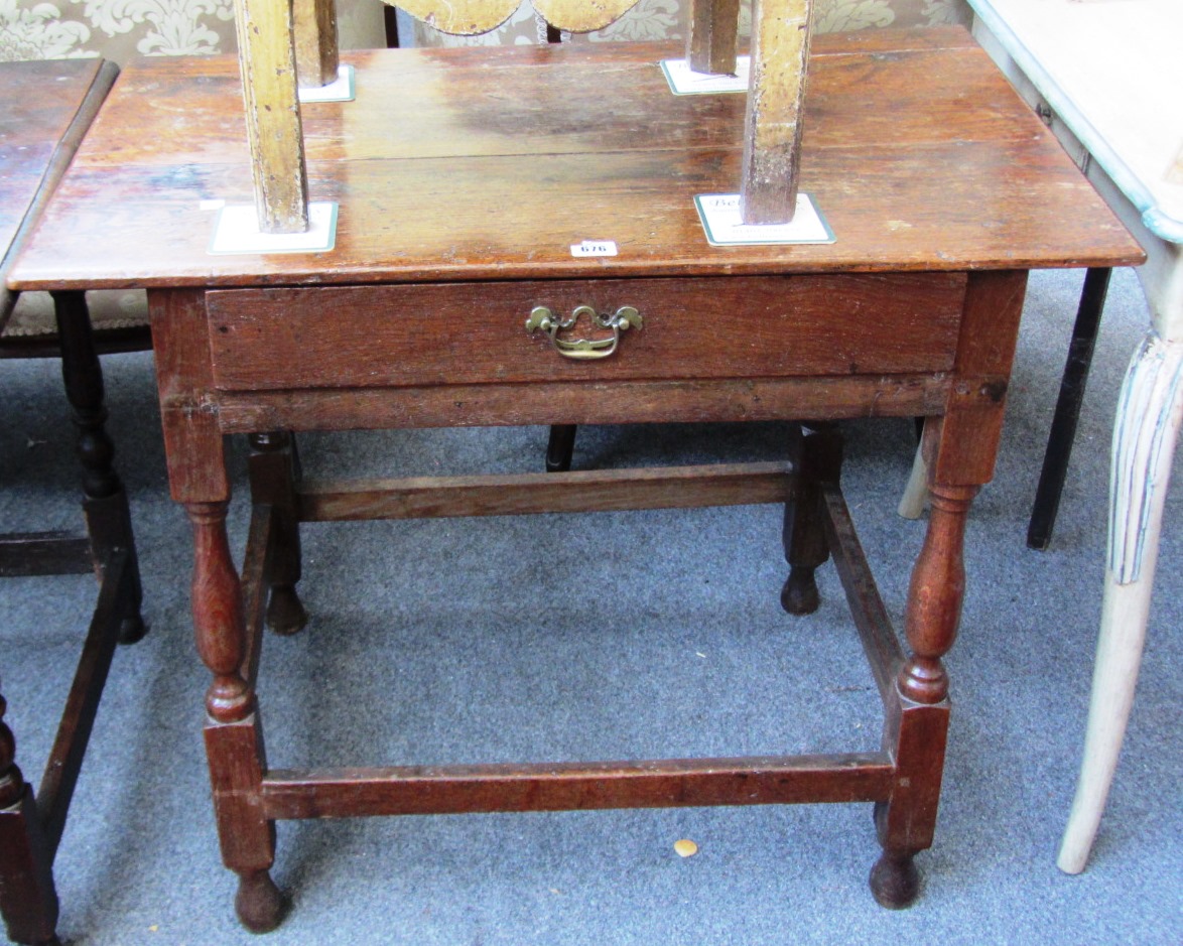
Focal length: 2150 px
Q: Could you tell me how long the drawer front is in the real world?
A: 0.58 metres.
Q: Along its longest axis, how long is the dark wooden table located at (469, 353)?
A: 0.90 metres.
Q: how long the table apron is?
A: 0.58 metres.
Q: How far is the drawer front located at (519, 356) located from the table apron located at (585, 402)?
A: 0.07 metres.
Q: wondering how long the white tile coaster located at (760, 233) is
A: 0.11 metres.
